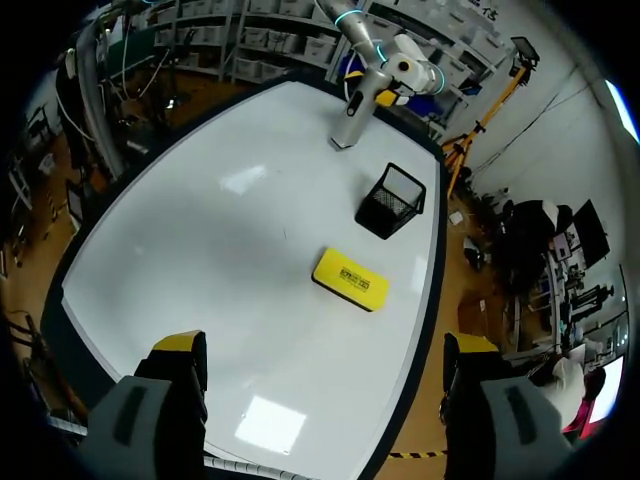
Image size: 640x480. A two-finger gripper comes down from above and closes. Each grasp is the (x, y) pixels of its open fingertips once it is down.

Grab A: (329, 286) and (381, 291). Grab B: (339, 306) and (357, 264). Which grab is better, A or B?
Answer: B

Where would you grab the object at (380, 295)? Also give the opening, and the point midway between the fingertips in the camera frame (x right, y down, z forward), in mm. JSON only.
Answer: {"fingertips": [[354, 319], [372, 268]], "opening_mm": 88, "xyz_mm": [59, 72, 305]}

